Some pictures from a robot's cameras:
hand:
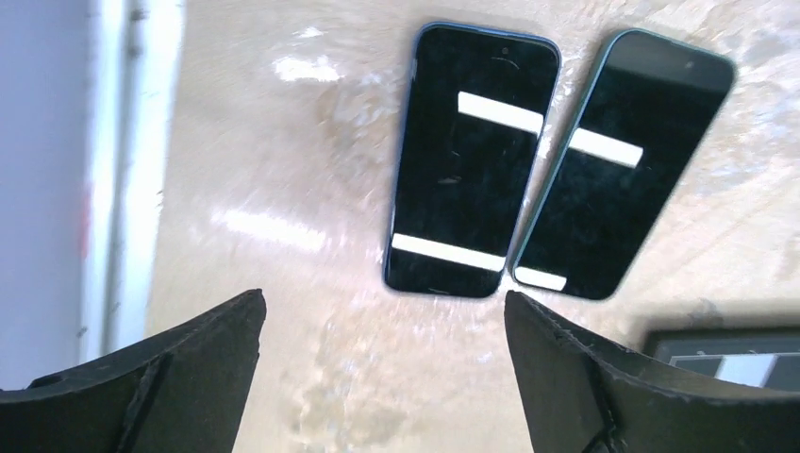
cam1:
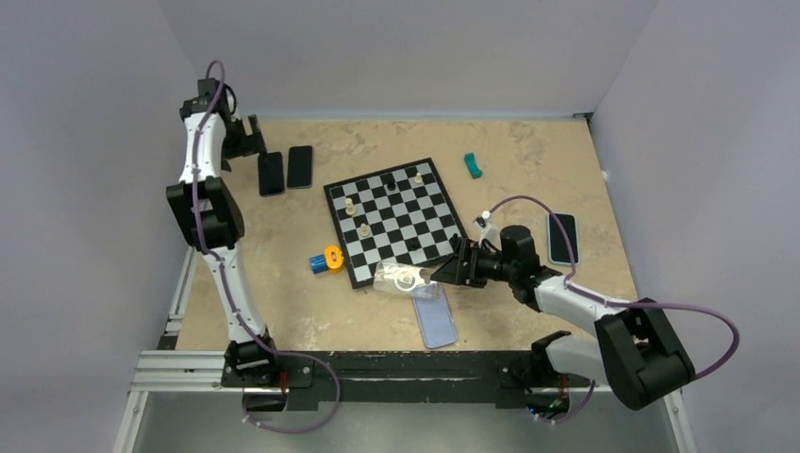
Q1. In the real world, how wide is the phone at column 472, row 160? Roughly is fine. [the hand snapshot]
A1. Maybe 7 centimetres.

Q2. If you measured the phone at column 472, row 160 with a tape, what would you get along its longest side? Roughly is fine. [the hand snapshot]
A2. Approximately 15 centimetres.

